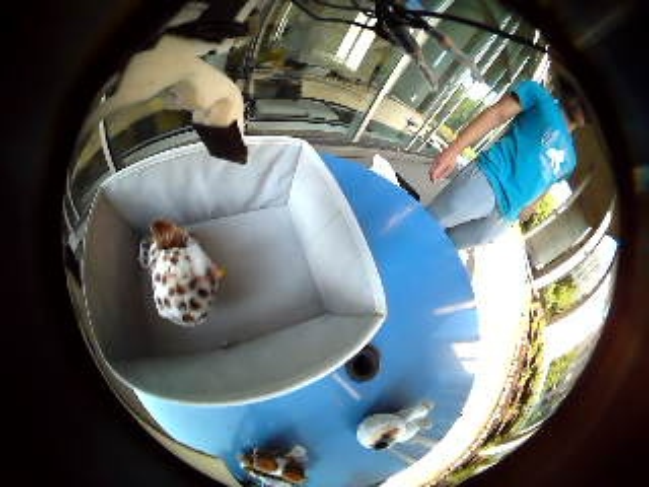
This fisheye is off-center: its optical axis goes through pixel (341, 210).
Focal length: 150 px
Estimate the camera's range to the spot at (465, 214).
603 mm.
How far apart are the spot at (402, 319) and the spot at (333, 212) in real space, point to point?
280 mm.
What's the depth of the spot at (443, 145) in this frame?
3249 mm.
